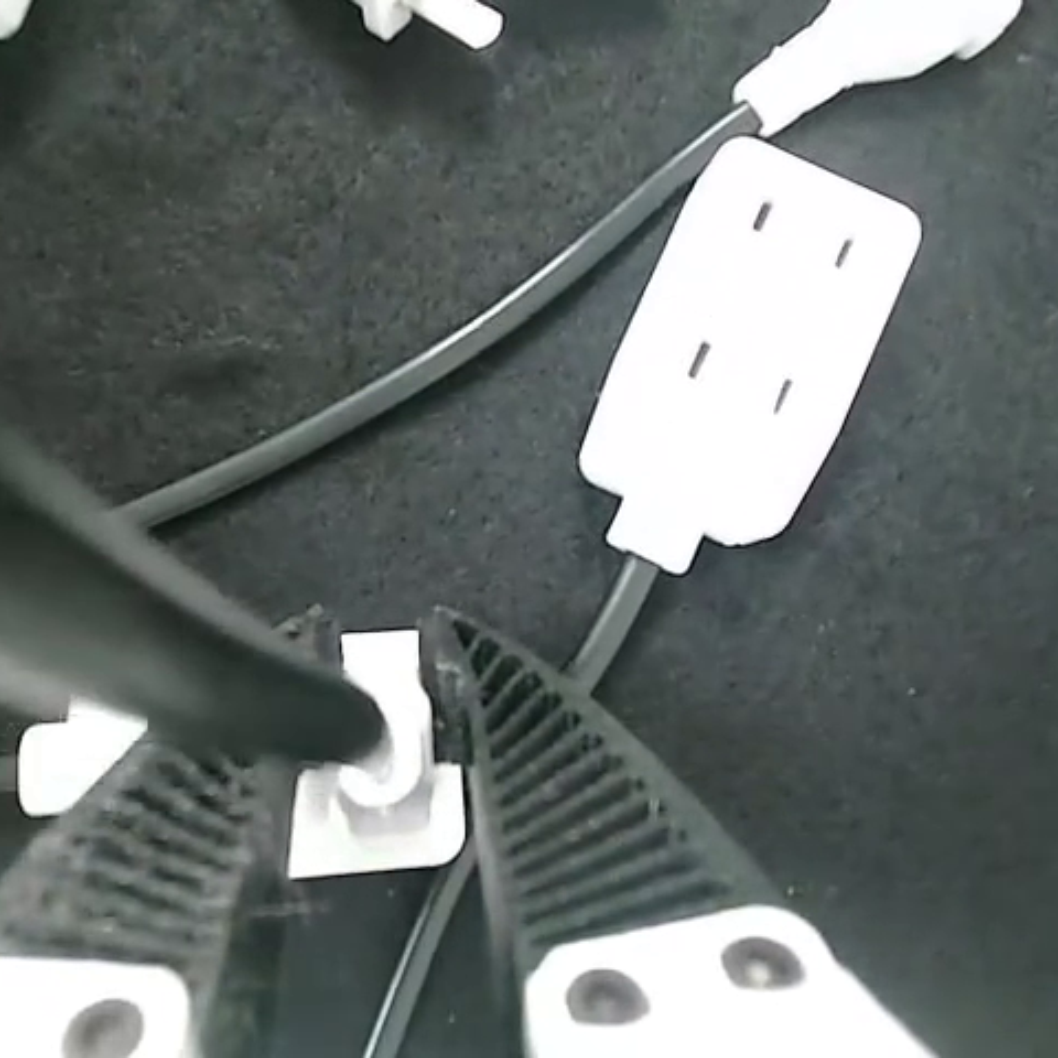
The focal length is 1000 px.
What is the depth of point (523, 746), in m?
0.105
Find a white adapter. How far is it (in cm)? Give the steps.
Location: (765, 307)
Opposite edges: (652, 564), (826, 170)
Apparent size = √((826 − 652)² + (564 − 170)²) = 431 px
True size ≈ 5.6 cm
Distance = focal length × true size / apparent size = 1000 × 5.6 / 431 = 13.0 cm
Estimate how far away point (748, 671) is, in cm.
14.6
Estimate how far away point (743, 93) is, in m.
0.150
